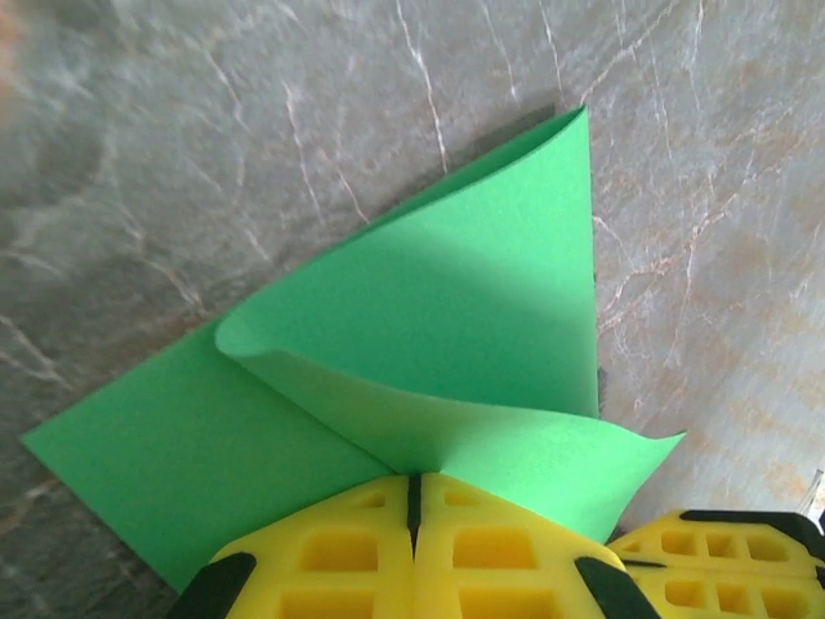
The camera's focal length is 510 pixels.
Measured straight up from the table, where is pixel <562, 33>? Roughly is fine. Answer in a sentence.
Measured up from the table, pixel <562, 33> is at 0 inches.
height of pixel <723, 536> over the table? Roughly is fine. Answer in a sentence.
Pixel <723, 536> is 1 inch above the table.
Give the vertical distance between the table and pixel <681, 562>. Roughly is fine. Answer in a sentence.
Pixel <681, 562> is 1 inch above the table.
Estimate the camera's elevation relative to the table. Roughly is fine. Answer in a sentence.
The lens's height over the table is 2 inches.
